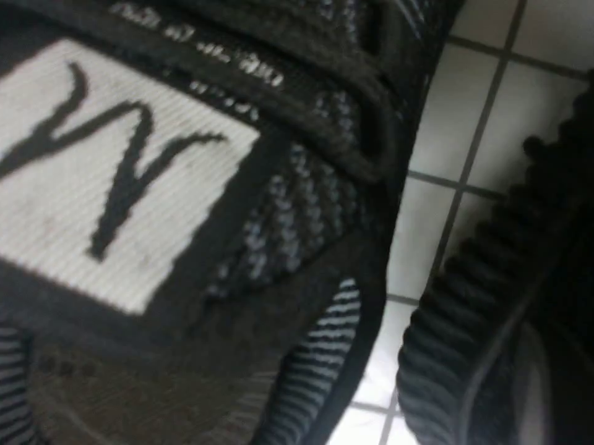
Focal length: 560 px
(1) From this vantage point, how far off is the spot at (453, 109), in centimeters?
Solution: 16.9 cm
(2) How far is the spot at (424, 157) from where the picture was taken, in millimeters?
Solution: 173 mm
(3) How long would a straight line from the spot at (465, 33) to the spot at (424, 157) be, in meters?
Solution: 0.038 m
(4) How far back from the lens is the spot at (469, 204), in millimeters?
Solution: 175 mm
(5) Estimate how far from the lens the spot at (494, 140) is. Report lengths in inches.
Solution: 6.7 in
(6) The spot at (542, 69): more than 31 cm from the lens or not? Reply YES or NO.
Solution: NO
